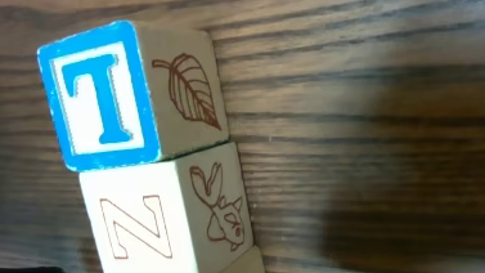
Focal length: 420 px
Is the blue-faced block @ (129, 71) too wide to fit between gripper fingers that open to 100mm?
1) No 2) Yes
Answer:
1) No
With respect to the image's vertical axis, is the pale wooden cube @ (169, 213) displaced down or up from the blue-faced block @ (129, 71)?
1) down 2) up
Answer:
1) down
